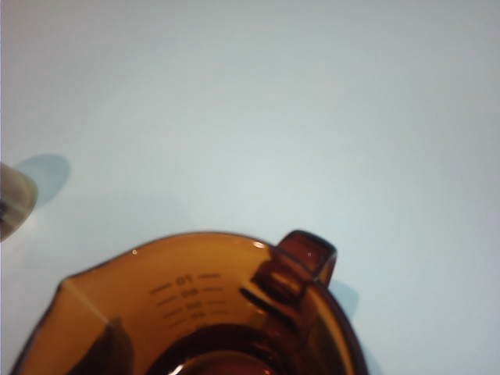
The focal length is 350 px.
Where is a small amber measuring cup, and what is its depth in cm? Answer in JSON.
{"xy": [202, 313], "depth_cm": 9.5}
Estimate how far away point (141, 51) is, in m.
0.273
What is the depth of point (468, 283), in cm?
12.4
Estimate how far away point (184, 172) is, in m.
0.182
